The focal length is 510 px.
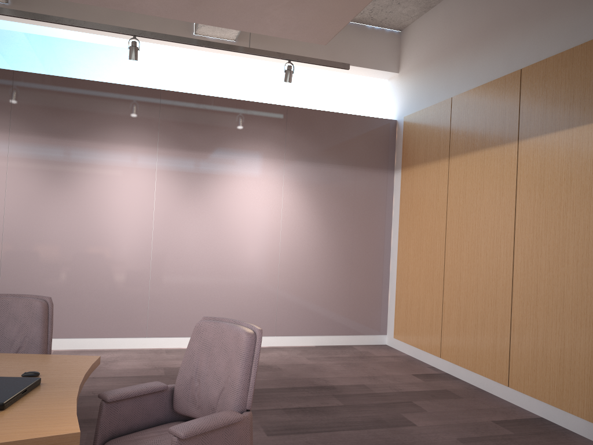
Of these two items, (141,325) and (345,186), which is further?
(345,186)

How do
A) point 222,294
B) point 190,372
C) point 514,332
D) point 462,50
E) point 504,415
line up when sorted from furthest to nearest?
point 222,294 → point 462,50 → point 514,332 → point 504,415 → point 190,372

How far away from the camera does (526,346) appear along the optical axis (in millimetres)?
4467

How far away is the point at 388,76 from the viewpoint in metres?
7.17

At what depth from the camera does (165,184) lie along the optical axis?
6.06m

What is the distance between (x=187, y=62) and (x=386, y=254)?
3.59m

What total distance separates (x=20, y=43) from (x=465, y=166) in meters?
5.21

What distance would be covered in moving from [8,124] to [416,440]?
513 cm

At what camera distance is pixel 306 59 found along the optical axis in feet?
17.2

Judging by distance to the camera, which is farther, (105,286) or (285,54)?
(105,286)

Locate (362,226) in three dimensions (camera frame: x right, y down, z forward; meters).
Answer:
(0.87, 0.06, 6.82)

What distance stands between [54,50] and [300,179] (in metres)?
3.28

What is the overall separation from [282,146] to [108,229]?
232cm

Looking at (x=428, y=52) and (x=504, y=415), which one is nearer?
(x=504, y=415)

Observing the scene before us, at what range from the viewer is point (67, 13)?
5.76 meters

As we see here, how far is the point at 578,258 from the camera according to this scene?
4.00 metres

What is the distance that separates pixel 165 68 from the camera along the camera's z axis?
639 centimetres

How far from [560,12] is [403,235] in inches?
123

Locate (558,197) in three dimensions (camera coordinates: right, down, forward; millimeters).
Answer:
(2155, -207, 4223)

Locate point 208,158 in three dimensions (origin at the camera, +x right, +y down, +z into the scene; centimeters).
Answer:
(-107, -77, 621)

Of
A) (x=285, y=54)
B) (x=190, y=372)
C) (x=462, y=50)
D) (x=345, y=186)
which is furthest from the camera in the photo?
(x=345, y=186)

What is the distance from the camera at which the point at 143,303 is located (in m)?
5.97

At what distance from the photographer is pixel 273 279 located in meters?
6.45
